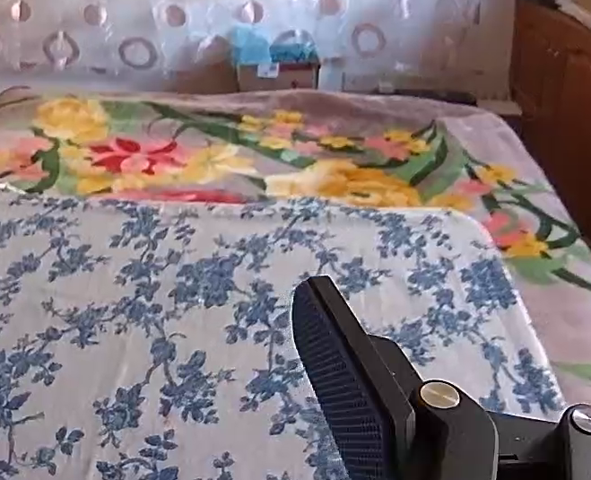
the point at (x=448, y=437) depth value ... 0.079 m
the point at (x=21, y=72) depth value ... 2.100 m
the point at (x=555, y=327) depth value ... 0.807 m
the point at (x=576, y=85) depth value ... 1.713 m
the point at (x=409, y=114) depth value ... 1.477 m
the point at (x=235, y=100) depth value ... 1.488 m
